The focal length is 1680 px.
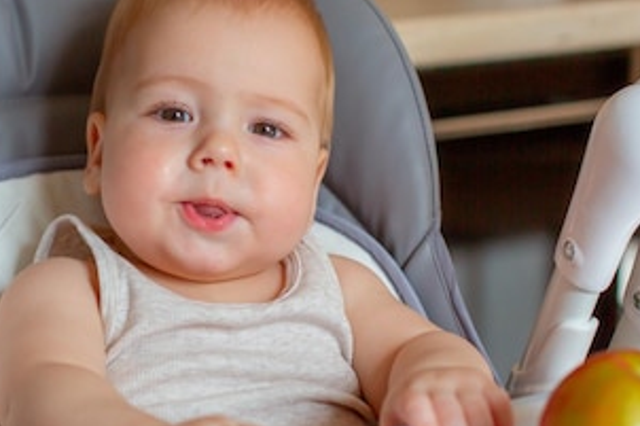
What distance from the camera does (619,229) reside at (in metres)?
1.04

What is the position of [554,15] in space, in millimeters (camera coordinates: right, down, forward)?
(262, -221, 1900)

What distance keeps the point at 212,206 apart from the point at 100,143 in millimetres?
121

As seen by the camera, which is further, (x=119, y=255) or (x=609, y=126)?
(x=119, y=255)

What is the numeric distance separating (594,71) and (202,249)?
3.16ft

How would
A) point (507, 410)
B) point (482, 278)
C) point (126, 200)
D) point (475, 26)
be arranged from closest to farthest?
point (507, 410)
point (126, 200)
point (475, 26)
point (482, 278)

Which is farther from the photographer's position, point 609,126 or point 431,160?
point 431,160

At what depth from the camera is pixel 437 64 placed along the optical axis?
1863 millimetres

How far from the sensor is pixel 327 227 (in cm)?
135

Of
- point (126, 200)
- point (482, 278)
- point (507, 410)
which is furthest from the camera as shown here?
point (482, 278)

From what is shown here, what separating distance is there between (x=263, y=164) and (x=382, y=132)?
17cm

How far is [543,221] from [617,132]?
1162 mm

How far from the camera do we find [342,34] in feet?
4.42

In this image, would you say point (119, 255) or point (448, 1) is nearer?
point (119, 255)

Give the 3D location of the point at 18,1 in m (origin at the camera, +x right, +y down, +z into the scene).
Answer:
(-0.24, -0.17, 1.31)

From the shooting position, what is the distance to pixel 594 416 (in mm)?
900

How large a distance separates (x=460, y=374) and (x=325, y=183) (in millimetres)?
359

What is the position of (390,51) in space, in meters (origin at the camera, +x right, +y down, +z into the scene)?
(0.06, -0.13, 1.35)

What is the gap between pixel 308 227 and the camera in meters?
1.25

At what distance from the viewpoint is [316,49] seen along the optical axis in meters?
1.26

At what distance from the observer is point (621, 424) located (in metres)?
0.89

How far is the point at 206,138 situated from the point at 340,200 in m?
0.23

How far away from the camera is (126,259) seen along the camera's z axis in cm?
124
